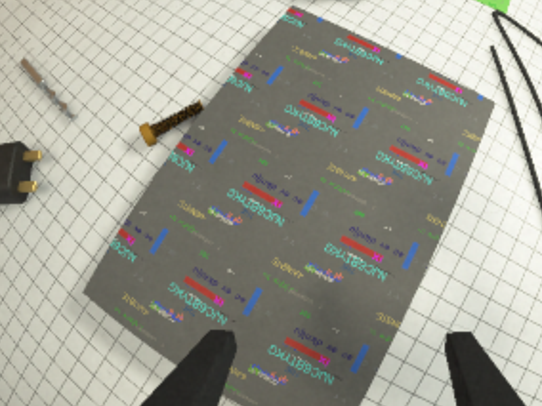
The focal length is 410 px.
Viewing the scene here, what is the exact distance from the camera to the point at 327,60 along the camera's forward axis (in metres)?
0.247

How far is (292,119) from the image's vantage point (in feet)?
0.774

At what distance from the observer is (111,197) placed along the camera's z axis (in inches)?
10.09

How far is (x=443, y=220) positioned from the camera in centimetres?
20.9

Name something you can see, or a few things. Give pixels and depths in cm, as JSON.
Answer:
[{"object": "book", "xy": [298, 220], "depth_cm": 21.8}, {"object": "charger", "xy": [2, 174], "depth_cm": 24.2}]

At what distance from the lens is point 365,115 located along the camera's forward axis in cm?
23.3

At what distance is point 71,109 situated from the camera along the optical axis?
28.1cm
